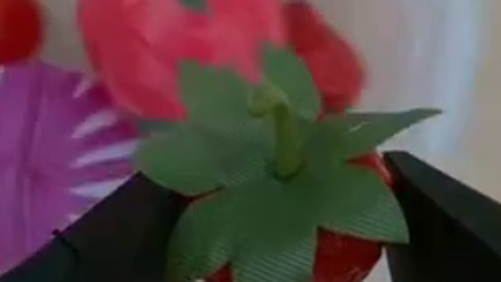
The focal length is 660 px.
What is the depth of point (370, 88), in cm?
20.0
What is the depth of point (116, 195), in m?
0.087
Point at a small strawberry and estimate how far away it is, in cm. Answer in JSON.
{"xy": [321, 45], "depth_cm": 16.4}
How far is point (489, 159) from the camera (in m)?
0.205
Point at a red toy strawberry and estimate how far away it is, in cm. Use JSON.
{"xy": [289, 220], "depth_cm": 8.6}
